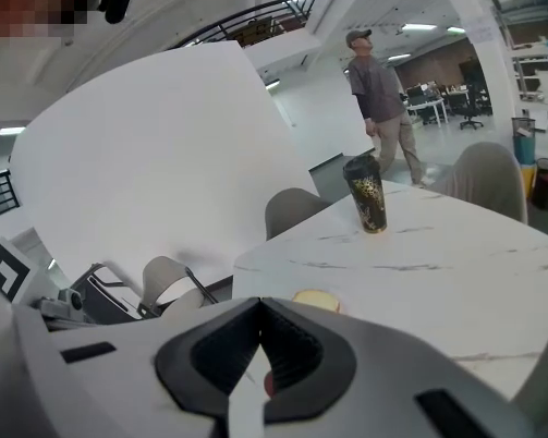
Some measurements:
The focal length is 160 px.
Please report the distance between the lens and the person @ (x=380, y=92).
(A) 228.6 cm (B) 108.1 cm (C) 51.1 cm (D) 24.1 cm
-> B
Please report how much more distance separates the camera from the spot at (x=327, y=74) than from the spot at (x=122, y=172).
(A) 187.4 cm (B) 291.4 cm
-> A
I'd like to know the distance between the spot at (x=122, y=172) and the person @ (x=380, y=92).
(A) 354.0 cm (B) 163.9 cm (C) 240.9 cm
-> C
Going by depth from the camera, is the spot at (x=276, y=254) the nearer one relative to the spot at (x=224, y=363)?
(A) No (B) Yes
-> A
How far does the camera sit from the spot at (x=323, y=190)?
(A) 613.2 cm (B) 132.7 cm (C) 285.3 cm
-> C
